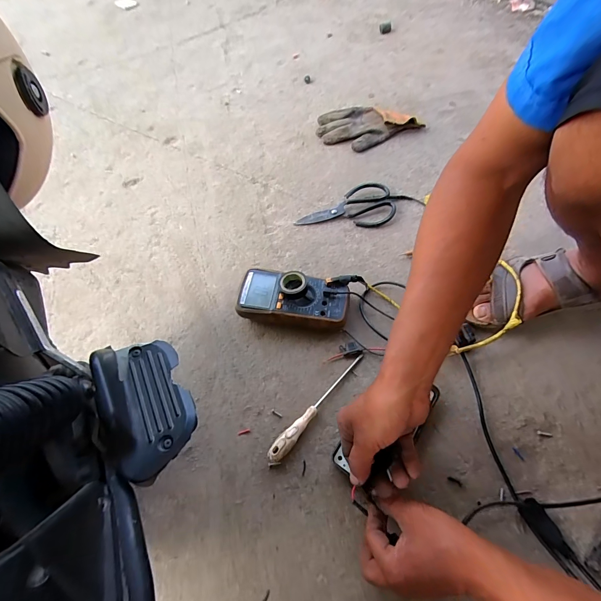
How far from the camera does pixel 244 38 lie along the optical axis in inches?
43.44

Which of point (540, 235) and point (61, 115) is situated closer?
point (540, 235)

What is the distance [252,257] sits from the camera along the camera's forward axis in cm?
68.5

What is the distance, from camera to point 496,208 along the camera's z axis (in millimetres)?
342

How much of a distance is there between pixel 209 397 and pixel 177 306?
19.7 centimetres

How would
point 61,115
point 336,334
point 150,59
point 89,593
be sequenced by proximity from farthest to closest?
point 150,59
point 61,115
point 336,334
point 89,593

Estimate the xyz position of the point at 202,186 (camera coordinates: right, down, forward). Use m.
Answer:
(-0.237, -0.275, 0.802)

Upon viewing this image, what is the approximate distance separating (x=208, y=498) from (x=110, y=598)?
0.227 metres

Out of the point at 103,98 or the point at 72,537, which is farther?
the point at 103,98

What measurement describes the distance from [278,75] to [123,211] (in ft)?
2.037

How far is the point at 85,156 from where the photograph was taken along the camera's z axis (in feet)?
2.877

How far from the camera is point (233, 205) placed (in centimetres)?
76.7

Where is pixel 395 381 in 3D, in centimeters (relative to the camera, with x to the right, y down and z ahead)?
(9.9, 8.4, 34.7)

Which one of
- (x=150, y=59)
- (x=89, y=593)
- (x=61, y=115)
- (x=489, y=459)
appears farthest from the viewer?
(x=150, y=59)

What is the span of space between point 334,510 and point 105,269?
62.1 centimetres

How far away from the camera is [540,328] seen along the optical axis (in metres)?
0.539

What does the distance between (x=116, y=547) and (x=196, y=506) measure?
20.1 cm

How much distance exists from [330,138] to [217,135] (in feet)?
1.009

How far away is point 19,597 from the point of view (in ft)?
0.602

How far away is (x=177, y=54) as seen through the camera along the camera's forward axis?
1072 millimetres

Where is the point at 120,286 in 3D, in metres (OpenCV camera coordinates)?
(-0.363, -0.029, 0.670)

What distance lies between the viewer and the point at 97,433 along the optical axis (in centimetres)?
31.3

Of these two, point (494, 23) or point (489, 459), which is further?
point (494, 23)
